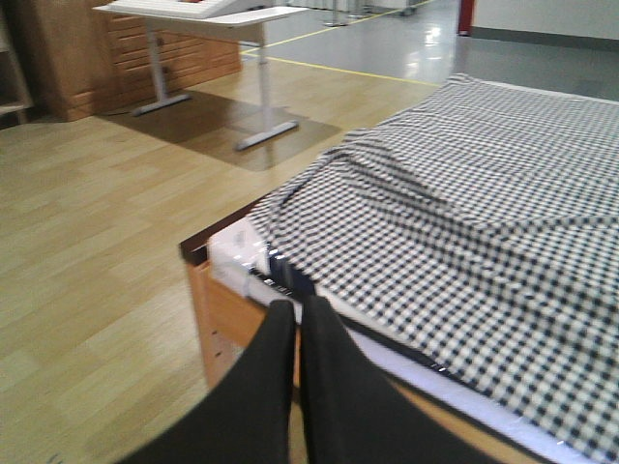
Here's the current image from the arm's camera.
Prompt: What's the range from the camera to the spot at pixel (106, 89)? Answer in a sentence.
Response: The photo places the spot at pixel (106, 89) at a depth of 323 cm.

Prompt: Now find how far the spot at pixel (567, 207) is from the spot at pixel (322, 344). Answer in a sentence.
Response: The straight-line distance between the spot at pixel (322, 344) and the spot at pixel (567, 207) is 106 cm.

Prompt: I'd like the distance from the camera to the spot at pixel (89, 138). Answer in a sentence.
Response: The camera sees the spot at pixel (89, 138) at a depth of 286 cm.

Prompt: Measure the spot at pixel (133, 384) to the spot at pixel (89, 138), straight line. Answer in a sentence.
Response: From the spot at pixel (133, 384) to the spot at pixel (89, 138) it is 200 cm.

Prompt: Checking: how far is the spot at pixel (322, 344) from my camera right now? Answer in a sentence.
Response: The photo places the spot at pixel (322, 344) at a depth of 9 cm.

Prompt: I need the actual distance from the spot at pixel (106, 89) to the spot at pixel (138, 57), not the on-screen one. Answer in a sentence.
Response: The real-world distance between the spot at pixel (106, 89) and the spot at pixel (138, 57) is approximately 32 cm.

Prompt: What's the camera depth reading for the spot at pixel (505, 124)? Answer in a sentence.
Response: The distance from the camera to the spot at pixel (505, 124) comes out to 144 cm.

